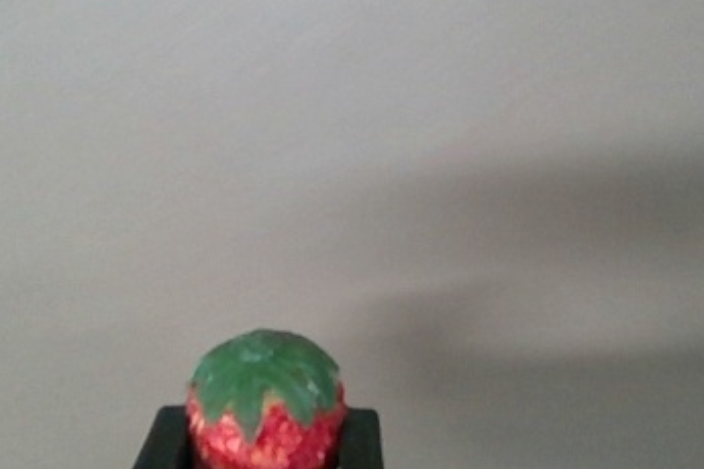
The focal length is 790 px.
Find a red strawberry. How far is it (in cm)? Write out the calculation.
Position in the image: (266, 394)
Opposite edges: (185, 406), (338, 434)
Size in the image = √((338 − 185)² + (434 − 406)²) = 156 px
Actual size ≈ 2.9 cm
Distance from the camera = focal length × actual size / size in the image = 790 × 2.9 / 156 = 14.7 cm
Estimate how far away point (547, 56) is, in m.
0.219
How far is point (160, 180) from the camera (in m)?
0.248
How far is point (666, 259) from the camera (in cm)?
22.0
